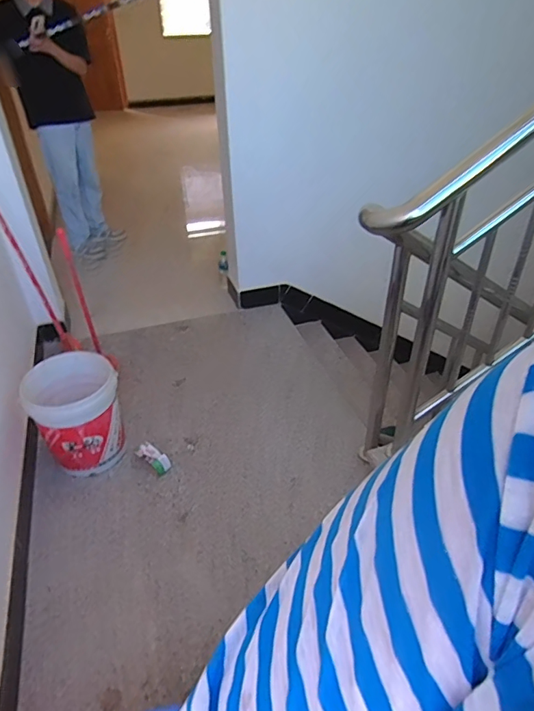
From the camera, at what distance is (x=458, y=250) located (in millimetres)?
1101

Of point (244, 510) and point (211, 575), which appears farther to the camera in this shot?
point (244, 510)

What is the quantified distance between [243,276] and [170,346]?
22.83 inches

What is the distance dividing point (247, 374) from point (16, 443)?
967mm

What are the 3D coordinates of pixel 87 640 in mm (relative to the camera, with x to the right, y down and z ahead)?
(-470, 745, 1227)

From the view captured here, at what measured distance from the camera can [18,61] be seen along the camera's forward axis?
2320mm

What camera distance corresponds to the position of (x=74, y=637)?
1.231m

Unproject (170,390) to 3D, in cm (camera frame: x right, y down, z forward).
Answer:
(-41.1, 15.1, 200.9)

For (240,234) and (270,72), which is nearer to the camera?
(270,72)

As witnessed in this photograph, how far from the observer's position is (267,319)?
2.430 m

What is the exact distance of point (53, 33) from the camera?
7.544ft

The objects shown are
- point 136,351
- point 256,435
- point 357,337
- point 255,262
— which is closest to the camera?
point 256,435

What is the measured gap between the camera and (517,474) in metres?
0.132

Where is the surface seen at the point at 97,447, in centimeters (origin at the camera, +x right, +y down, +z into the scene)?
(-57.6, 31.3, 159.8)

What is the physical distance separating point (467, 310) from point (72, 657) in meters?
1.446

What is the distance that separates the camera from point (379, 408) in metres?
1.639

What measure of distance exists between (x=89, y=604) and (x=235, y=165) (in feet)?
6.228

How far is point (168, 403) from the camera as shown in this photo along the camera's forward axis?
194.6 centimetres

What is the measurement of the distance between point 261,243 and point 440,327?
1.268 meters

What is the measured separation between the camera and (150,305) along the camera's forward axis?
275.3 centimetres

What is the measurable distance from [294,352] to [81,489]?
1089 millimetres

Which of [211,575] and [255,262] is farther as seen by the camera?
[255,262]

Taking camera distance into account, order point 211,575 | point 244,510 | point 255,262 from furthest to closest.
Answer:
point 255,262 → point 244,510 → point 211,575
